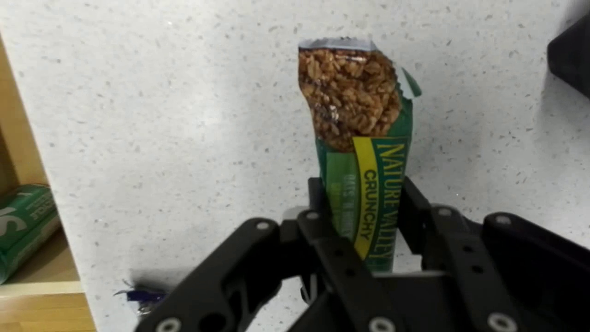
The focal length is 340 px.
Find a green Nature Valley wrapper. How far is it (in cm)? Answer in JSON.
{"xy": [359, 90], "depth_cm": 13.3}
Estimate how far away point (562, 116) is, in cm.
19.3
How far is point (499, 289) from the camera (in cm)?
7.8
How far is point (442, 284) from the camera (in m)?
0.091
